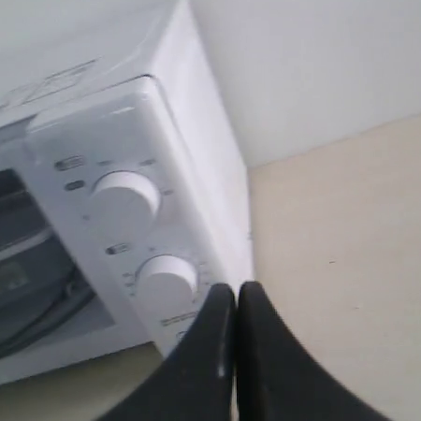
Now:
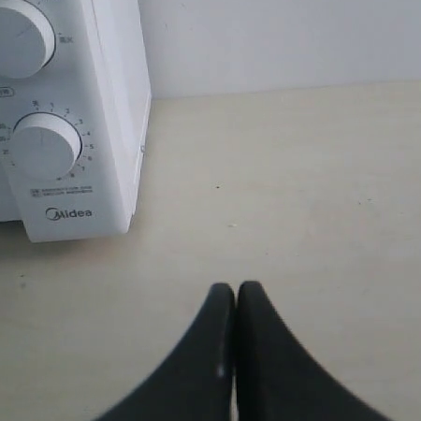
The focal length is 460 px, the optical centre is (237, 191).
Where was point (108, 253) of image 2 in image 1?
hidden
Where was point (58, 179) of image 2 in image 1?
[182, 308]
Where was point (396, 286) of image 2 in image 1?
out of view
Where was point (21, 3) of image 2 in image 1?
[125, 175]
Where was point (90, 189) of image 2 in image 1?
hidden
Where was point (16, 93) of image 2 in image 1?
[134, 245]
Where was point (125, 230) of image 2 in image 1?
hidden
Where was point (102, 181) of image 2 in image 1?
hidden
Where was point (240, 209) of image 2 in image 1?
[360, 287]
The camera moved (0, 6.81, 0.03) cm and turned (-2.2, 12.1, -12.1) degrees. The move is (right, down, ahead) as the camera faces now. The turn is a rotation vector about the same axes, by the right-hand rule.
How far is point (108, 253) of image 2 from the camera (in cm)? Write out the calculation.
Same point in image 1: hidden, so can't triangulate
Depth by eye ≈ 40.2 cm
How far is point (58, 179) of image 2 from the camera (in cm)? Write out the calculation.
Same point in image 1: (182, 308)
Lens distortion: small
With the camera's turn undone = (182, 308) rotated by (2.2, -12.1, 12.1) degrees = (58, 270)
Shift in y = 270 - 179 = 91 px
Pixels from centre = 270 - 191 = 79 px
Depth = (focal length × move down - pixels from centre × move ahead) / shift = (460 × 6.81 - 79 × 0.03) / 91 = (3132.6 - 2.37) / 91 = 3130.23 / 91 = 34.4 cm
